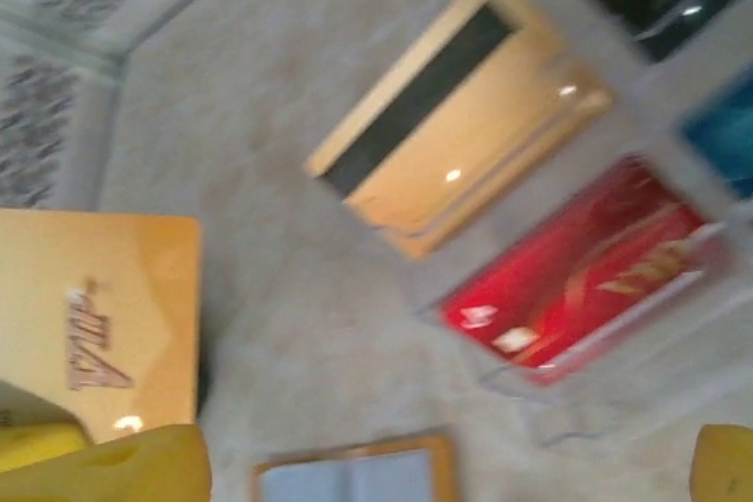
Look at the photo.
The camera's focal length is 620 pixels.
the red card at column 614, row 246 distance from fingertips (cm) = 11.6
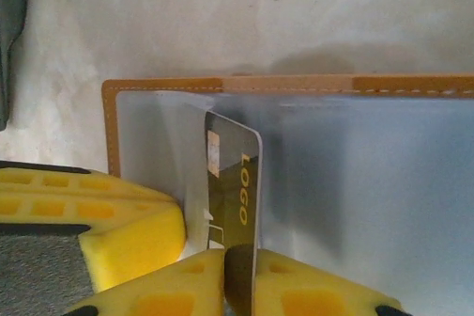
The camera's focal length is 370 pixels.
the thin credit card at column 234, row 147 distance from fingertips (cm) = 3.1
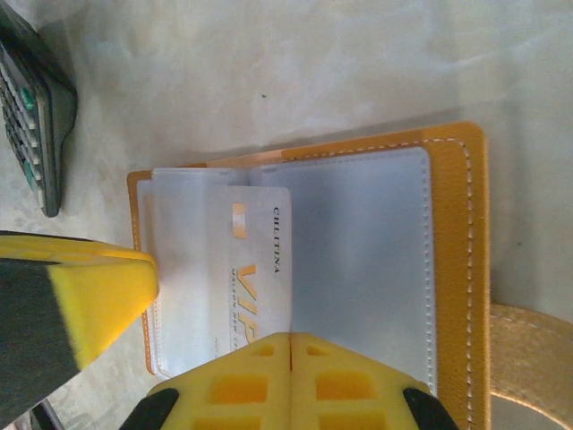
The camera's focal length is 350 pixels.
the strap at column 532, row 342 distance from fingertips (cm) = 5.6
